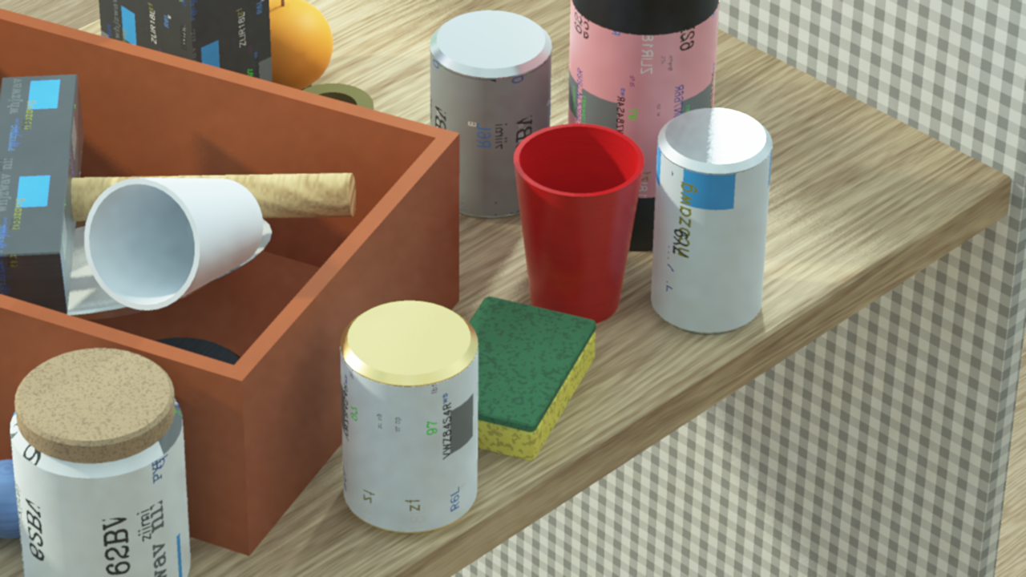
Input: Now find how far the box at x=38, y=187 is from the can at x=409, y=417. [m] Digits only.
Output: 0.27
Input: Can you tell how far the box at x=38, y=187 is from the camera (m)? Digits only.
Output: 1.97
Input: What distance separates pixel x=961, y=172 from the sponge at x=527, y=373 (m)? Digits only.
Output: 0.37
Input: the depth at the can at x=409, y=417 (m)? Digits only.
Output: 1.85
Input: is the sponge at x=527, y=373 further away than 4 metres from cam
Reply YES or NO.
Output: NO.
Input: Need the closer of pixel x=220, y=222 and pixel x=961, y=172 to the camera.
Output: pixel x=220, y=222
